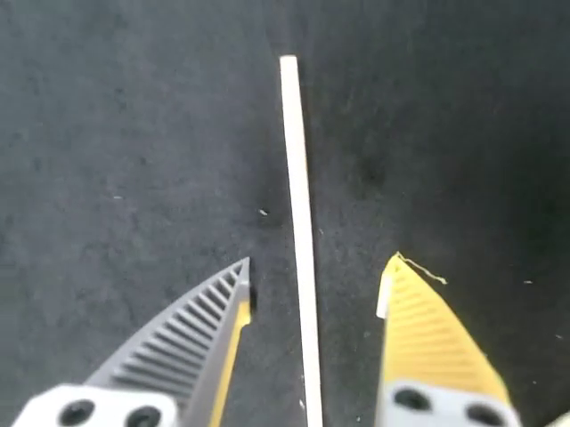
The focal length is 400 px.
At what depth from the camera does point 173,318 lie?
102 mm

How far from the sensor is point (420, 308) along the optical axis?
10.4cm

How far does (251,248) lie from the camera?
134 millimetres

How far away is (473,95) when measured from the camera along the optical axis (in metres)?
0.116

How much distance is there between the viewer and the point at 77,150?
0.412 ft

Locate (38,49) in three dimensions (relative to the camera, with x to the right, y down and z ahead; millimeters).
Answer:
(-68, -46, 116)

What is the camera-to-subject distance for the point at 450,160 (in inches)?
4.81

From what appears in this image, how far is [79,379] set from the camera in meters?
0.156

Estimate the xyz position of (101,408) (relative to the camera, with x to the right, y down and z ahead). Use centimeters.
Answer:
(-3.0, 3.5, 7.0)

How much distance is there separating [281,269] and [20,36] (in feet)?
0.340

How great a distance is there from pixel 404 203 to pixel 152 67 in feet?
0.281

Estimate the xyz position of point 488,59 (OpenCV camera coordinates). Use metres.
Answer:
(0.059, -0.042, 0.113)

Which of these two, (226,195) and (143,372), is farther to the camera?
(226,195)

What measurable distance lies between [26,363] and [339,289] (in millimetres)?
123

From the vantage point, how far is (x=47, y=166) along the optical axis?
0.420 ft

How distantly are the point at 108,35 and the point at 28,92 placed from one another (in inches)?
1.21

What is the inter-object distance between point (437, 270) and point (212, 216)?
0.250 ft

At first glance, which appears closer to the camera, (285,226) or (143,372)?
(143,372)

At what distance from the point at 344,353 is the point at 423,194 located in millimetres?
63

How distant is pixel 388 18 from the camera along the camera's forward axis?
110 millimetres

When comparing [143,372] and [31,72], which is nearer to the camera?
[143,372]
